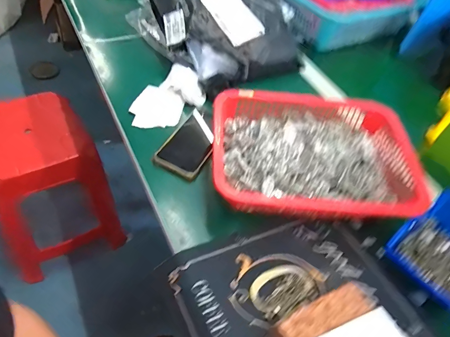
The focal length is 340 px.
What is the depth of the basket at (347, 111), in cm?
51.6
